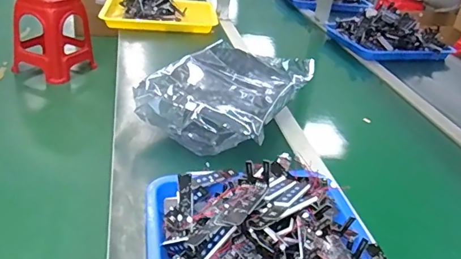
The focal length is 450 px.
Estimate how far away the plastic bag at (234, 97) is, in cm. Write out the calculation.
Edges: (133, 87), (302, 87)
Actual size ≈ 32.3 cm
Size in the image = 302 - 133 = 169 px
Distance from the camera = focal length · actual size / size in the image = 450 · 32.3 / 169 = 86.0 cm
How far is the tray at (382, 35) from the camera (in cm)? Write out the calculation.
Edges: (326, 31), (437, 32)
Actual size ≈ 33.0 cm
Size in the image = √((437 - 326)² + (32 - 31)²) = 111 px
Distance from the camera = focal length · actual size / size in the image = 450 · 33.0 / 111 = 133.8 cm
